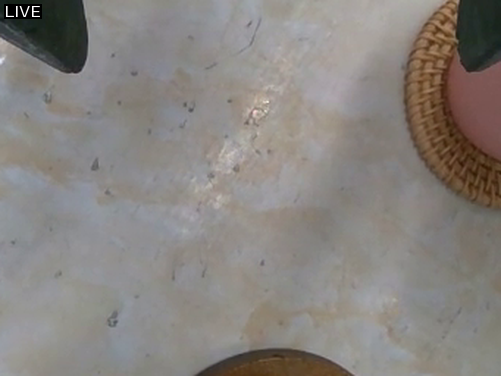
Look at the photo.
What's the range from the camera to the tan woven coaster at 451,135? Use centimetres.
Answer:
26.5 centimetres.
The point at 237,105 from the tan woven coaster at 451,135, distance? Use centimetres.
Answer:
9.2 centimetres.
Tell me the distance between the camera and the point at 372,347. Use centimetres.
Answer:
26.2 centimetres.
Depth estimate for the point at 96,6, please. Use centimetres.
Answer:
23.3 centimetres.
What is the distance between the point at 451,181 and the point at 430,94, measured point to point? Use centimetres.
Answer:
3.8 centimetres.
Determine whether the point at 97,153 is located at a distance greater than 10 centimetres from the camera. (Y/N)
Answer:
Y.
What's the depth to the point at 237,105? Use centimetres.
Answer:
24.7 centimetres.
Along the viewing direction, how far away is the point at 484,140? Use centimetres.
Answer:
25.0 centimetres.
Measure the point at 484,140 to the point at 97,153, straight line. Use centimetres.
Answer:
15.0 centimetres.
